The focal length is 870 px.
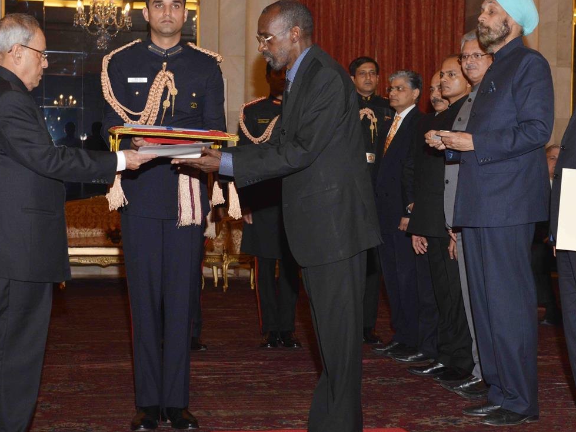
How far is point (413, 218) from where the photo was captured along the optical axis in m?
4.96

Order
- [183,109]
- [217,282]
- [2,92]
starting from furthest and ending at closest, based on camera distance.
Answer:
[217,282], [183,109], [2,92]

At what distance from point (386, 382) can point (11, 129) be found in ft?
8.46

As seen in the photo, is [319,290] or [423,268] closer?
[319,290]

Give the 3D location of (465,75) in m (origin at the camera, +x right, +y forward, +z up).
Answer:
(0.92, 4.52, 0.73)

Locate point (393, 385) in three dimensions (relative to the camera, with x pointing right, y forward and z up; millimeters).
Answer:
(564, 4621, -905)

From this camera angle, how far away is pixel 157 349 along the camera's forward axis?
371 centimetres

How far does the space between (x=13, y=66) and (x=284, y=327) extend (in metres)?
3.05

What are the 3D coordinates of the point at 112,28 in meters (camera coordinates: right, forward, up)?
(-1.97, 9.70, 2.10)

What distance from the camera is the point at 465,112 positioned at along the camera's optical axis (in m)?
4.18

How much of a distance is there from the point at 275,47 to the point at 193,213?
2.80 ft

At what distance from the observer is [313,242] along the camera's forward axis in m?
3.13

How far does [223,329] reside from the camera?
6.39 metres

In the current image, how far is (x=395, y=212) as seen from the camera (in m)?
5.50

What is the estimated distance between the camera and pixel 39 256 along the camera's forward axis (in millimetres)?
3040

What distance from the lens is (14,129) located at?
2.97m

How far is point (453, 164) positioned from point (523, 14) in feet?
2.62

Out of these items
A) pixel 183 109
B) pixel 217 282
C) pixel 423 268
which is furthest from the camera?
pixel 217 282

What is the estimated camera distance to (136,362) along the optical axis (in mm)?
3703

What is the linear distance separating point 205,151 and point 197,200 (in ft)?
1.80

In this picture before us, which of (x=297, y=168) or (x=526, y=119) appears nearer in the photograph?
(x=297, y=168)

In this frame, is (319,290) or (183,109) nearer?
(319,290)

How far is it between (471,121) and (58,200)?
1.89 meters
